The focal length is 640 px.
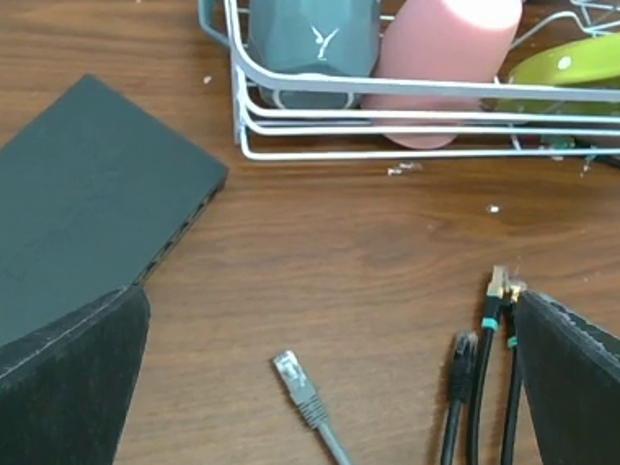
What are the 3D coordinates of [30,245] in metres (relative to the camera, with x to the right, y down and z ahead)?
(-0.138, 0.006, 0.328)

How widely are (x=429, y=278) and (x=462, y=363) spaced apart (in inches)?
2.30

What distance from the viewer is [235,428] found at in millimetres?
340

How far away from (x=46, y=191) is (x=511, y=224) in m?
0.292

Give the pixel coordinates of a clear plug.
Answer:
[297, 377]

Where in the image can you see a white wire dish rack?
[323,121]

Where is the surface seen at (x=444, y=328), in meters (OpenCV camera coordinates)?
(0.083, 0.059, 0.390)

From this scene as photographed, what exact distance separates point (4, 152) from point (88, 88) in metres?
0.058

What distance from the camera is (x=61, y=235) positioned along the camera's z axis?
0.333m

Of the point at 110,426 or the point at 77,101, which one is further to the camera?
the point at 77,101

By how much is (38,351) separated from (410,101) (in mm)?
299

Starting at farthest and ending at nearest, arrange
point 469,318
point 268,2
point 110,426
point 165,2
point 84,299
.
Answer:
point 165,2
point 469,318
point 268,2
point 84,299
point 110,426

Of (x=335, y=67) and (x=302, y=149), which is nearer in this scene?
(x=335, y=67)

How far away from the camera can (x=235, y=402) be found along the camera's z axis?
34.5cm

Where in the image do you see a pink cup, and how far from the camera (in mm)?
[447, 48], 340 mm

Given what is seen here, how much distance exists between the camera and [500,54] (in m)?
0.346

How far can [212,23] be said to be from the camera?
419 millimetres

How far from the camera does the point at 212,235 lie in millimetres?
379

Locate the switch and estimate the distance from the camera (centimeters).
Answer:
(46,219), 33.5 centimeters

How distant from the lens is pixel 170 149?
36.6cm

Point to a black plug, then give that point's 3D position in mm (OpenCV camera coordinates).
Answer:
(464, 366), at (90, 78, 369)

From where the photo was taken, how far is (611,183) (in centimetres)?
47.0
